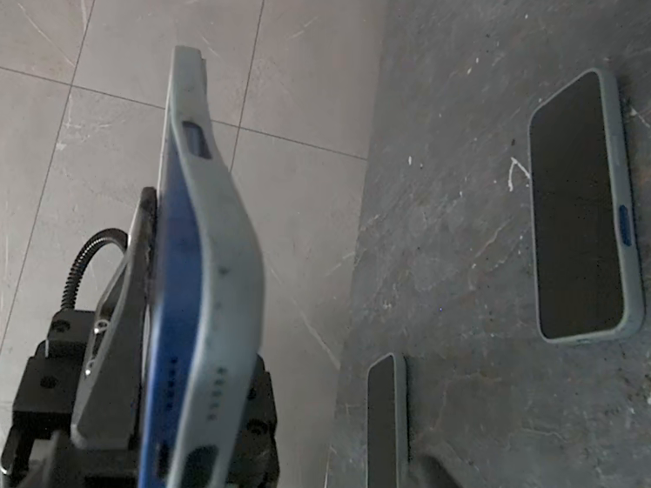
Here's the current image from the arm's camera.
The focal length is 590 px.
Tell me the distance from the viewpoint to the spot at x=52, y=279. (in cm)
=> 75.6
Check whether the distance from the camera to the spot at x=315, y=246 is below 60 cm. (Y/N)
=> N
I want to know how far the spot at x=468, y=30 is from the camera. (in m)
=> 0.572
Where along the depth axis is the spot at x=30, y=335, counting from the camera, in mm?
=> 744
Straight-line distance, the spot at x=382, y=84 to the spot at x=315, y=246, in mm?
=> 236
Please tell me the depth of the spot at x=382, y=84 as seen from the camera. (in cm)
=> 80.3
